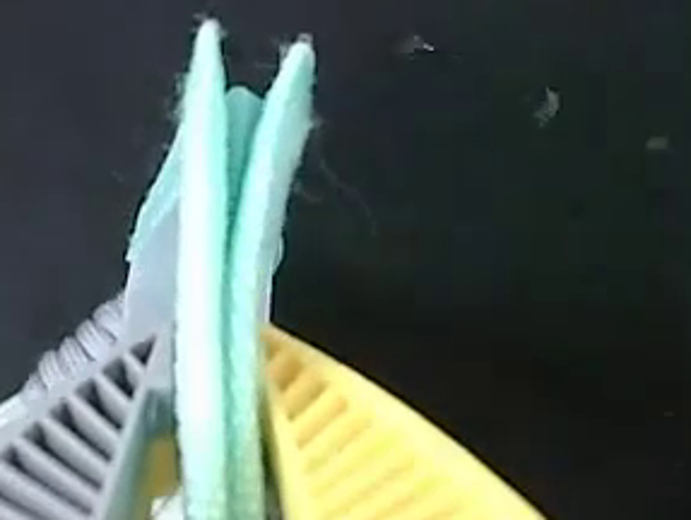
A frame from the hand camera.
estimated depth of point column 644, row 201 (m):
0.260
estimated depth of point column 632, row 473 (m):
0.242
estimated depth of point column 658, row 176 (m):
0.261
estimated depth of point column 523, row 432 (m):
0.246
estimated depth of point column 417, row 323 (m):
0.253
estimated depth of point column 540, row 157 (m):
0.263
